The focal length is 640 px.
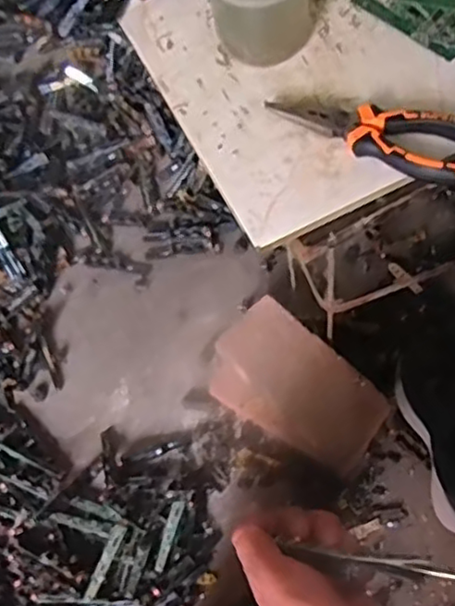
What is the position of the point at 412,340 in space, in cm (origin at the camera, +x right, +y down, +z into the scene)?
(24.9, 5.0, 84.4)

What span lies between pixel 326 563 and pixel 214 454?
1.622 ft

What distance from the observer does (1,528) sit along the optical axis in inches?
31.91

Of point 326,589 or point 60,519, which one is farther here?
point 60,519

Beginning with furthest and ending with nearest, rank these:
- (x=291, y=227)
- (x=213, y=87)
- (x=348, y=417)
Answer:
(x=348, y=417), (x=213, y=87), (x=291, y=227)

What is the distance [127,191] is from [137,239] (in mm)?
81

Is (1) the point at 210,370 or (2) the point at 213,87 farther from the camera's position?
(1) the point at 210,370

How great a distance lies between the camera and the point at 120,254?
99.6cm

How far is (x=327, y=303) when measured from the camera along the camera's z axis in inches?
28.93

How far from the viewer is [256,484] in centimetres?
80.7

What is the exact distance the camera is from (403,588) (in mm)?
706

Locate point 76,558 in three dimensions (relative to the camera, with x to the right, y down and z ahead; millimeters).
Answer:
(-186, 313, 765)

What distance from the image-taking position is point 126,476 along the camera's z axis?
2.704ft

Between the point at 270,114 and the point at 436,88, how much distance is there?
4.96 inches

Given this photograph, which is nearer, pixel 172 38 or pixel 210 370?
pixel 172 38

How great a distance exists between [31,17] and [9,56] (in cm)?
7.4

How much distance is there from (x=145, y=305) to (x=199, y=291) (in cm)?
8.0

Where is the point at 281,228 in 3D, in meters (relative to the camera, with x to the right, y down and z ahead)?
(0.040, -0.050, 0.471)

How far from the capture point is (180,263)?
973mm

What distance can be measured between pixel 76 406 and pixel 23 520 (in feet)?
0.543

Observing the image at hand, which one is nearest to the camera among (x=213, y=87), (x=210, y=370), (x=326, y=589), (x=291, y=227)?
(x=326, y=589)

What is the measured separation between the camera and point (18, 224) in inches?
39.09

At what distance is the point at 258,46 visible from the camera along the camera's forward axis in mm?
515
